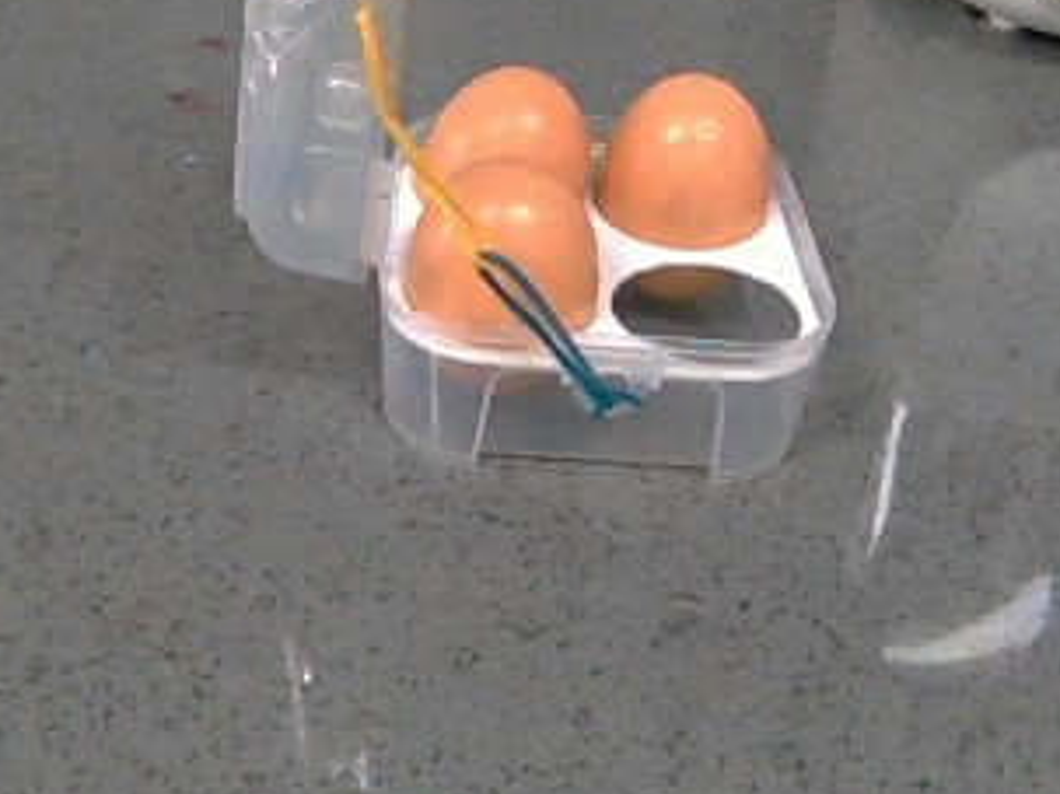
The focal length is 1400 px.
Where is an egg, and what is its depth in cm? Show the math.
Pixel: (512, 113)
Edges: (443, 113), (588, 136)
Apparent span = √((588 − 443)² + (136 − 113)²) = 147 px
True span ≈ 3.5 cm
Distance = focal length × true span / apparent span = 1400 × 3.5 / 147 = 33.3 cm
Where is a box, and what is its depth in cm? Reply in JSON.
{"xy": [722, 362], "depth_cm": 29.4}
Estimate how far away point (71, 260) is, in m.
0.375
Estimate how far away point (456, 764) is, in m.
0.246
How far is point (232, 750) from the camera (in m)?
0.246
